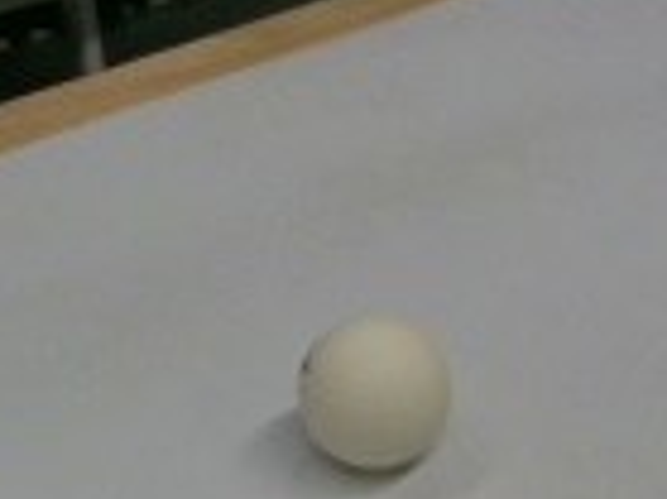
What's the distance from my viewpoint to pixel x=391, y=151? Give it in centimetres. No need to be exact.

44 centimetres.

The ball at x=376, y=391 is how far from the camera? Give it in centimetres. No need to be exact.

26 centimetres.

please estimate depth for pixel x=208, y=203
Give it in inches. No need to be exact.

16 inches.

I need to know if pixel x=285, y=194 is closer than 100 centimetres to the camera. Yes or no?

Yes.

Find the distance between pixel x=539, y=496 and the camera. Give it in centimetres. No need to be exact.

26 centimetres.

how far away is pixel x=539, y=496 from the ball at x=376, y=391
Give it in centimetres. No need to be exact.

5 centimetres.

